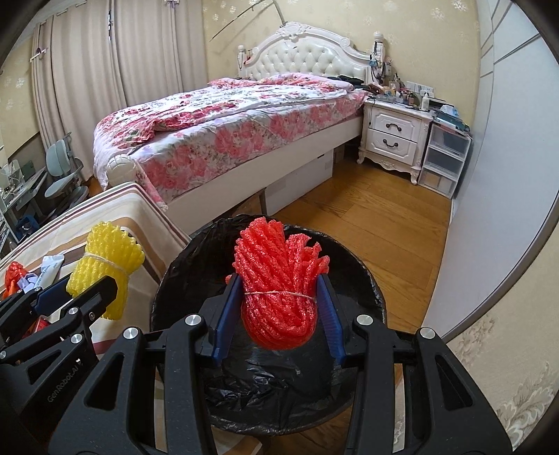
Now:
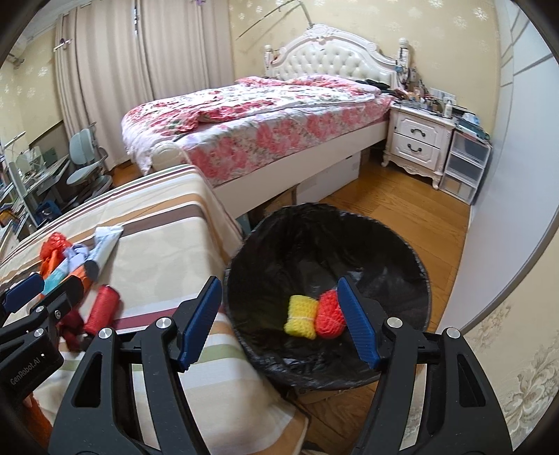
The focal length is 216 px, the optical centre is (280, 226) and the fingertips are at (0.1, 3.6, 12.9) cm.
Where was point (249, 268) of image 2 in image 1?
[183, 290]
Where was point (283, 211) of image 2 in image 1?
[215, 228]
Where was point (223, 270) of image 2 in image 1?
[152, 297]
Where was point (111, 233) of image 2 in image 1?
[53, 263]
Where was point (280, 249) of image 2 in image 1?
[218, 265]
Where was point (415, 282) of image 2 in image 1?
[370, 308]
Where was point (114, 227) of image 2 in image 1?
[57, 256]
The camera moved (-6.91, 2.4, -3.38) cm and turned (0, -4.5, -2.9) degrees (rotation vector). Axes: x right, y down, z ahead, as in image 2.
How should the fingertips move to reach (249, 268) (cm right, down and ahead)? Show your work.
Match in image 1: (183, 290)
Lens distortion: too large to triangulate
Depth ≈ 30.4 cm
Right of the camera ≈ -4.5 cm
Down from the camera ≈ 6.0 cm
Offset = (right, down, depth) − fingertips = (-4.5, 6.0, 30.4) − (0.1, 3.6, 12.9) = (-4.6, 2.4, 17.5) cm
Would the fingertips close on that exact spot? no
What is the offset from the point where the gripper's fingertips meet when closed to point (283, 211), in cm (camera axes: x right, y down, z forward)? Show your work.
Match in image 1: (215, 228)
Lens distortion: small
With the camera's turn undone = (215, 228) rotated by (0, 4.5, 2.9) degrees = (233, 225)
Parallax in x = 233 − 283 = -50 px
Pixels from centre = 233 − 280 = -47 px
Depth = (focal length × move right − pixels from centre × move ahead) / parallax = (216 × (-6.91) − (-47) × (-3.38)) / (-50) = (-1492.56 − 158.86) / (-50) = -1651.42 / (-50) = 33.0 cm
Right of the camera = (x − centre x) × depth / focal length = (283 − 280) × 33.0 / 216 = 0.5 cm
Down from the camera = (y − centre y) × depth / focal length = (211 − 226) × 33.0 / 216 = -2.3 cm
Offset = (right, down, depth) − fingertips = (0.5, -2.3, 33.0) − (0.1, 3.6, 12.9) = (0.4, -5.9, 20.1) cm
Would the fingertips close on that exact spot? no
